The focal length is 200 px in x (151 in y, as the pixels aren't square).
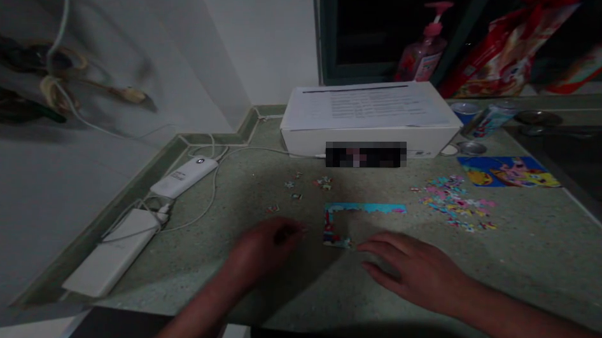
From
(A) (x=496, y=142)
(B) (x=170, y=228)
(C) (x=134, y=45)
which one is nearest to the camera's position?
(C) (x=134, y=45)

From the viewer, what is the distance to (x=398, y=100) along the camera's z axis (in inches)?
16.50

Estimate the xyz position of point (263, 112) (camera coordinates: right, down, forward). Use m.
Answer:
(-0.121, -0.245, 0.639)

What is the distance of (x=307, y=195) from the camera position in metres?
0.420

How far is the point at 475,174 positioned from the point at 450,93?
1.052ft

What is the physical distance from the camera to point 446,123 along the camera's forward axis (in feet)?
1.162

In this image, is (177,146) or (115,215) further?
(177,146)

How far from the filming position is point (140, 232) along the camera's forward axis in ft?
1.257

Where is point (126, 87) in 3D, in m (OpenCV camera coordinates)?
(-0.359, -0.223, 0.406)

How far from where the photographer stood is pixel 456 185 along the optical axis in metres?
0.393

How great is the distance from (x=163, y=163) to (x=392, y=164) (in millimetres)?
553

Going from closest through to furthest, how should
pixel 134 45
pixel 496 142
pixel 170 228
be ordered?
pixel 134 45 < pixel 170 228 < pixel 496 142

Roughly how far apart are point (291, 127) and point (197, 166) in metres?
0.271

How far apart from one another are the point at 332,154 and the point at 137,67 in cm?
44.2

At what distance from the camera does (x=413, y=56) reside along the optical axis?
45.3 cm

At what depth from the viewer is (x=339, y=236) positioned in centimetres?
35.4

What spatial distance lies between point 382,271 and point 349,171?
0.823ft

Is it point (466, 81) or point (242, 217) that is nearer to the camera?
point (242, 217)

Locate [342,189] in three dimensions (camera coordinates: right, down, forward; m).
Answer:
(0.090, 0.058, 0.419)

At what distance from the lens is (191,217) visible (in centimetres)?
42.5

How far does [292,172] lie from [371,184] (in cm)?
18.1

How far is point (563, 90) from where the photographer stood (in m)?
0.478

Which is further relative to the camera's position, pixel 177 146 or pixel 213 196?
pixel 177 146
